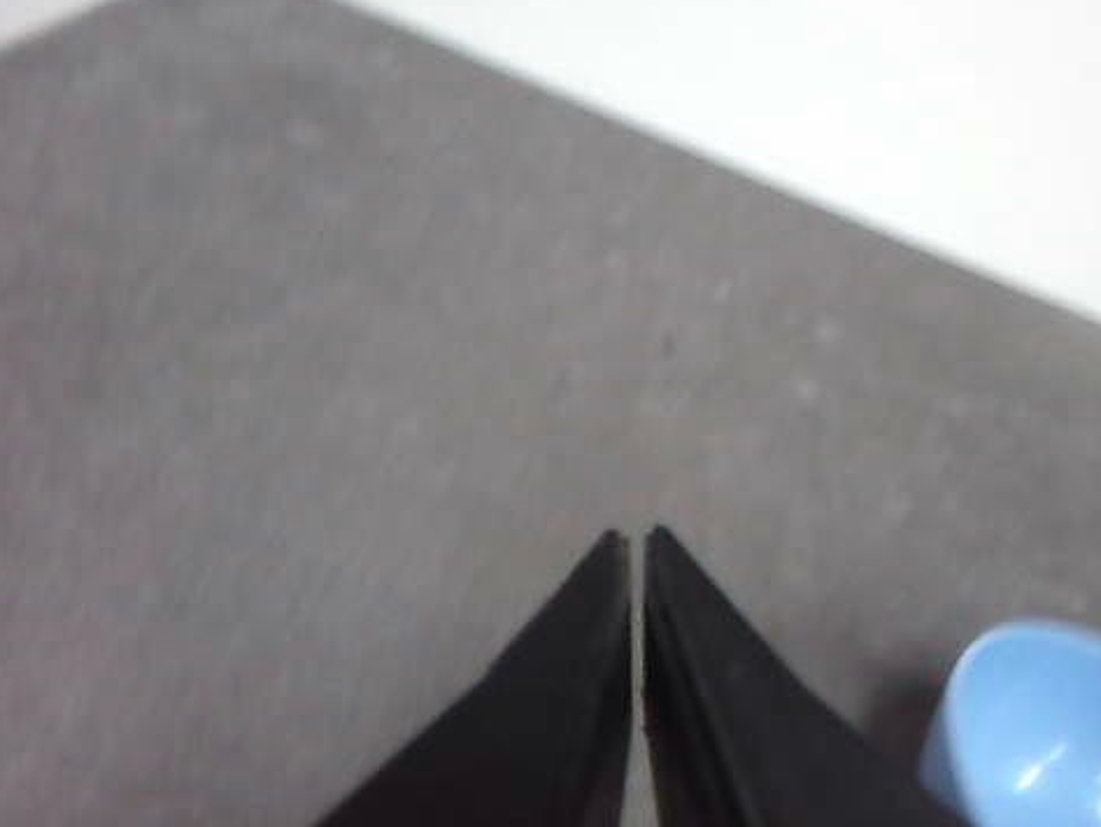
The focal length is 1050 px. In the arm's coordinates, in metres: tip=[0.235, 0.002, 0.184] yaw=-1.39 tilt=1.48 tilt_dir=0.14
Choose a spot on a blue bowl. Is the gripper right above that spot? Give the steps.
Blue bowl: pixel (1069, 746)
Going straight down, the gripper lands: below the picture
Gap right in the picture ≈ 0.206 m
Gap up in the picture ≈ 0.152 m
Picture right, in the arm's axes = (cos(yaw), sin(yaw)) = (cos(-1.39), sin(-1.39)) = (0.180, -0.984)
Picture up, in the arm's axes = (-sin(yaw), cos(yaw)) = (0.984, 0.180)
Move = gap right * picture right + gap up * picture up = 0.206 * (0.180, -0.984) + 0.152 * (0.984, 0.180) = (0.187, -0.175) m
Goal = tip + move = (0.235, 0.002) + (0.187, -0.175) = (0.422, -0.173) m
Length of the move = sqrt(0.187^2 + (-0.175)^2) = 0.256 m
Lined up (within 0.02 m)? 0.256 >= 0.02, so no
